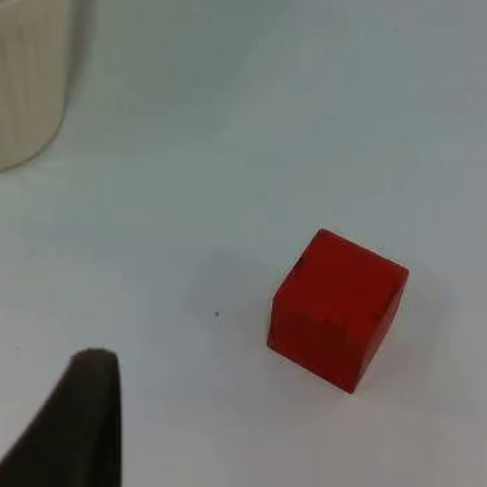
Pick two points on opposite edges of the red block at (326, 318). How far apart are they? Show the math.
True size ≈ 6.9 cm
Edge pixels: (301, 365), (366, 249)
Apparent size = √((366 − 301)² + (365 − 249)²) = 133 px
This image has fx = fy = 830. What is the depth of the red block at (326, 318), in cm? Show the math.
Depth = focal length × true size / apparent size = 830 × 6.9 / 133 = 43.1 cm
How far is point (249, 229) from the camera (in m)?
0.496
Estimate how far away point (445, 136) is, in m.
0.538
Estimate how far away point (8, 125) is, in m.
0.502
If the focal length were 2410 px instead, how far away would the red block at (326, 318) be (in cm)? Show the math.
Depth = focal length × true size / apparent size = 2410 × 6.9 / 133 = 125.0 cm
